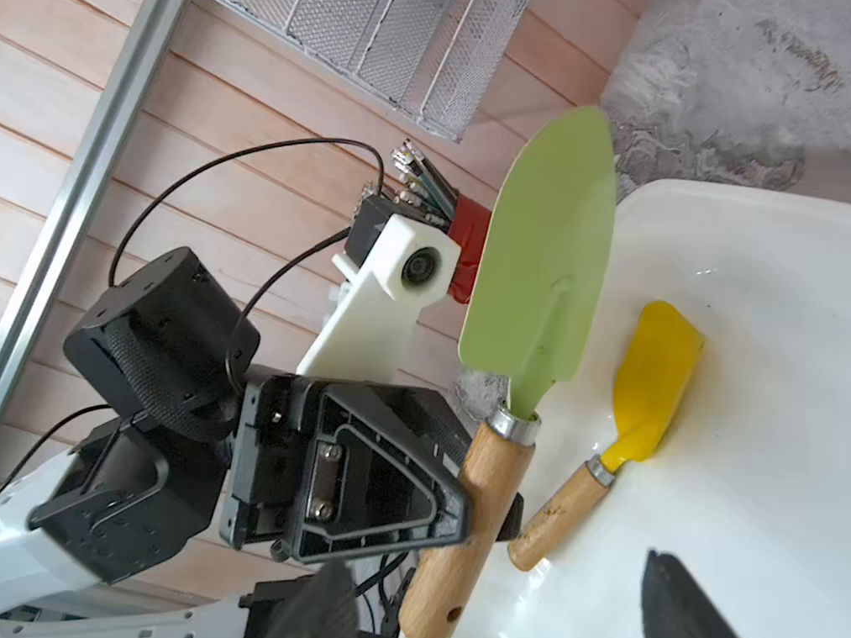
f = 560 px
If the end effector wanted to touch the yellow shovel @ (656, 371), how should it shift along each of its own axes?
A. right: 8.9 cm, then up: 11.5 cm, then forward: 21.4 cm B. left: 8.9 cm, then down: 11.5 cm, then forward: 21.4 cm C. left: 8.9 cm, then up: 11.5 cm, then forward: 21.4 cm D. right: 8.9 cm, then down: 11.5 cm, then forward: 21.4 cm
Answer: D. right: 8.9 cm, then down: 11.5 cm, then forward: 21.4 cm
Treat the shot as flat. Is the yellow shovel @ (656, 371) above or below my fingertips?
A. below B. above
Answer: B. above
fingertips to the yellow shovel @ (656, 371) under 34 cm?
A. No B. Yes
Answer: B. Yes
